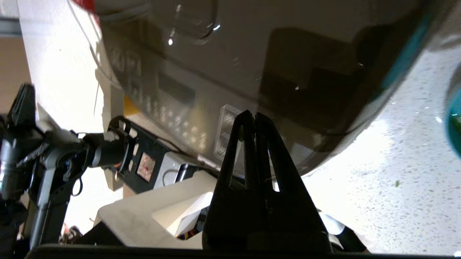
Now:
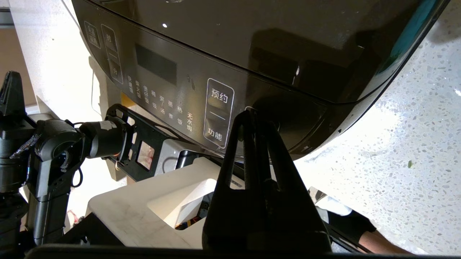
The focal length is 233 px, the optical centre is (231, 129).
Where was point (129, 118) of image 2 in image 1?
[132, 130]
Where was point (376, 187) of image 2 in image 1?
[366, 205]
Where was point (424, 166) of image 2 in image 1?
[410, 186]
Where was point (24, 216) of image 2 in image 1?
[22, 224]
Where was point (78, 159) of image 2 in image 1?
[80, 169]
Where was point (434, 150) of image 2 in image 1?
[418, 172]
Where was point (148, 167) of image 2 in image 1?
[147, 179]
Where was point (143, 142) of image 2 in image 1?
[144, 154]
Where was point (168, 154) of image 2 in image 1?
[168, 167]
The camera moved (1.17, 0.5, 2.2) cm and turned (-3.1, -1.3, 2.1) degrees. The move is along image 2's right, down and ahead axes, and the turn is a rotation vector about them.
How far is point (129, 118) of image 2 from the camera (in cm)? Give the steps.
Same point in image 1: (132, 130)
Lens distortion: small
With the camera's turn undone = (132, 130) rotated by (3.1, 1.3, -2.1) degrees = (138, 121)
Disparity in x = 138 − 129 = 9 px, too small to triangulate
Depth ≈ 52.6 cm
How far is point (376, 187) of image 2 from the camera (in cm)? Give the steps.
Same point in image 1: (366, 205)
Lens distortion: small
With the camera's turn undone = (366, 205) rotated by (3.1, 1.3, -2.1) degrees = (373, 187)
Disparity in x = 373 − 376 = -3 px, too small to triangulate
Depth ≈ 28.7 cm
